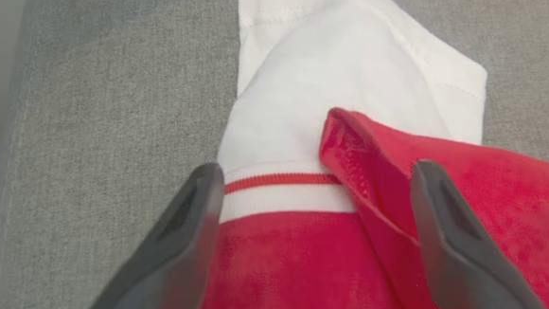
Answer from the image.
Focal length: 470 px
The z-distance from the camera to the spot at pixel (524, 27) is 22.6 cm.
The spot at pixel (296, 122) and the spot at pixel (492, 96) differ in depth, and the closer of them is the spot at pixel (296, 122).
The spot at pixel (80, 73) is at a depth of 18.2 cm.
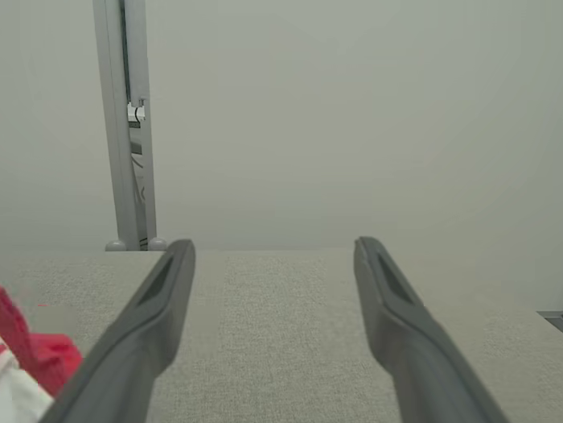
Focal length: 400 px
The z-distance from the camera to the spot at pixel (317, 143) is 68.8 cm.
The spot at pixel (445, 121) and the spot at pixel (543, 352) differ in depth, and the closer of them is the spot at pixel (543, 352).
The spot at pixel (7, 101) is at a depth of 59.3 cm.
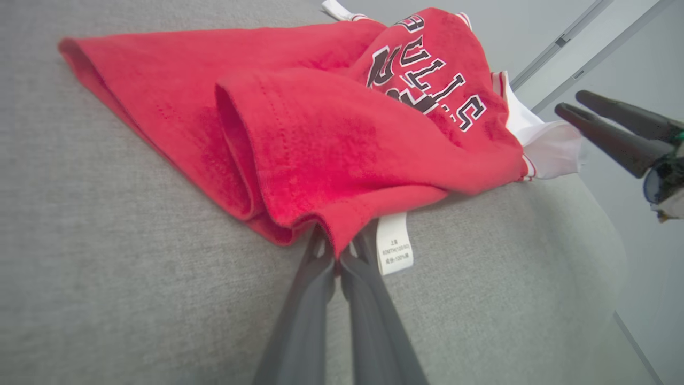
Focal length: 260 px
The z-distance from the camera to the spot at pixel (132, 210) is 9.5 cm.
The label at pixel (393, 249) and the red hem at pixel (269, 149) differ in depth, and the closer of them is the red hem.
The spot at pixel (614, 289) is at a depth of 27.3 cm.
